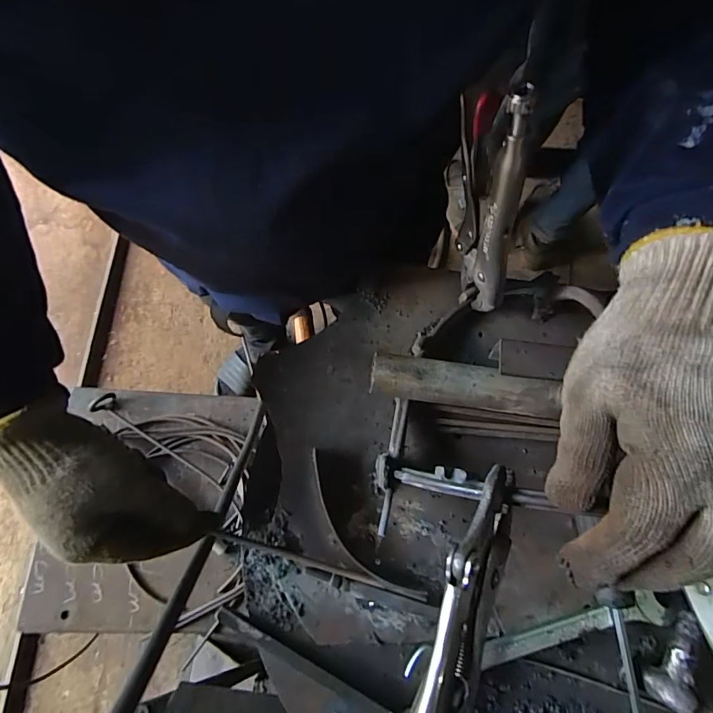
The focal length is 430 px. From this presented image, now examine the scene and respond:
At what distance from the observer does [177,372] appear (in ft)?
3.827

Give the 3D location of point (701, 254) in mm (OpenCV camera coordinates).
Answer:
(151, -44, 190)

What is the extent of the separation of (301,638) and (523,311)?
0.322 m

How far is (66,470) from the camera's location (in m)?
0.260

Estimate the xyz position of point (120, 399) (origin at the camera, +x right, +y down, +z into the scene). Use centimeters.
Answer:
(-34.4, 6.3, 63.4)

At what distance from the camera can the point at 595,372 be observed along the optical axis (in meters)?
0.208

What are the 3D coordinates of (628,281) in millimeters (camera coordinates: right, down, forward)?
(133, -37, 212)

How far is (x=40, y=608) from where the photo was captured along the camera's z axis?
21.72 inches

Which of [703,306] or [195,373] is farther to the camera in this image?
[195,373]

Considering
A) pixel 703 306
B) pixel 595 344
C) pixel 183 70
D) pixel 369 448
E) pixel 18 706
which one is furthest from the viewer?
pixel 18 706

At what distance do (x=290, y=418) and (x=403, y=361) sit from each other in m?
0.103

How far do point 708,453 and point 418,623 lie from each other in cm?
23.6

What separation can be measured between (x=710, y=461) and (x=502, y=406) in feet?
0.495

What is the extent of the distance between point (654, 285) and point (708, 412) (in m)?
0.060

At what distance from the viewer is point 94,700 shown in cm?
96.0

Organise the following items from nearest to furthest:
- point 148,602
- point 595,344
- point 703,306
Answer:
point 703,306
point 595,344
point 148,602

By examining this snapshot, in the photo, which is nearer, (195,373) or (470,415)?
(470,415)

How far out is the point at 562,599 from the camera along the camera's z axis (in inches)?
13.07

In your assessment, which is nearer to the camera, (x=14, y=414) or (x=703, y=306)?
(x=703, y=306)

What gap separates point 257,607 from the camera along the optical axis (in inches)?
13.15

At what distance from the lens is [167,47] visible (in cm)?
23.9

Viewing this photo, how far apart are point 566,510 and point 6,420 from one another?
0.316 m

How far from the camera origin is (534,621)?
32.7 centimetres
